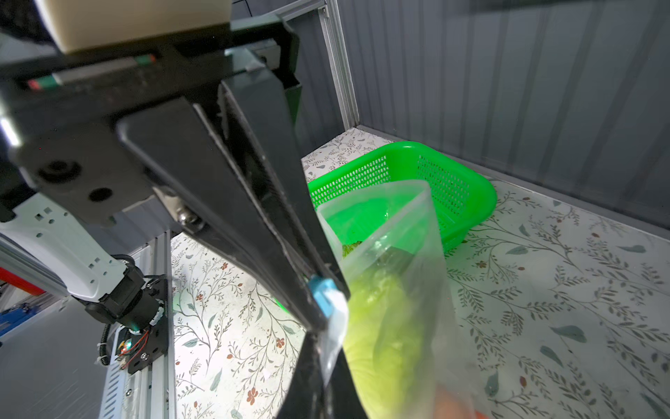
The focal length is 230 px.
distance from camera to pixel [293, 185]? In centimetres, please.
8.0
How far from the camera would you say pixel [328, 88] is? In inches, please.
32.6
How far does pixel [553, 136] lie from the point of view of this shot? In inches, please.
16.4
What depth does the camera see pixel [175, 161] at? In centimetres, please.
6.4
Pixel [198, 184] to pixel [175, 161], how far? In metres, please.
0.008
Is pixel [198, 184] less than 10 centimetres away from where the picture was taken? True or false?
true
